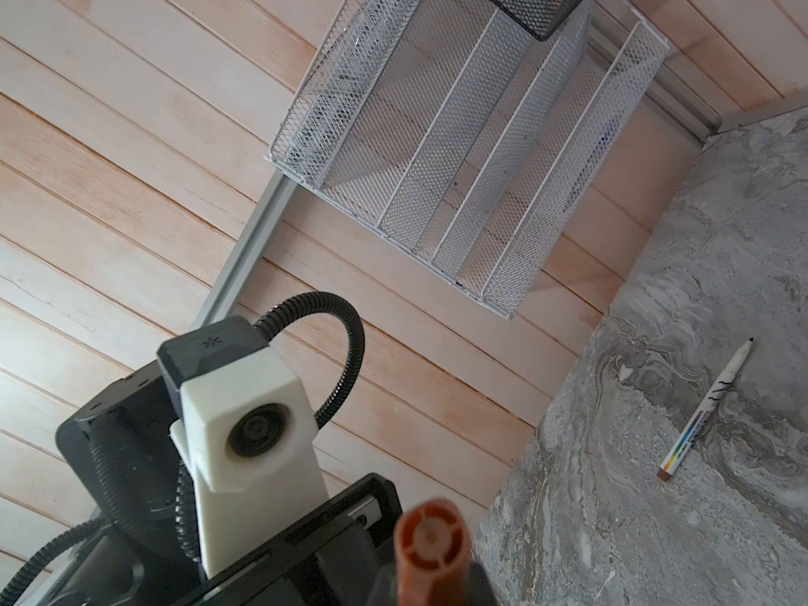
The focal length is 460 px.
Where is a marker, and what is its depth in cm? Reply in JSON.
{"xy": [716, 394], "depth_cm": 37.8}
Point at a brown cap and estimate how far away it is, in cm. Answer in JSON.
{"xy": [433, 542], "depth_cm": 7.4}
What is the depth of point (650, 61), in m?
0.495
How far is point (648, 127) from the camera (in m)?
0.630
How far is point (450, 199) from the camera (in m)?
0.571
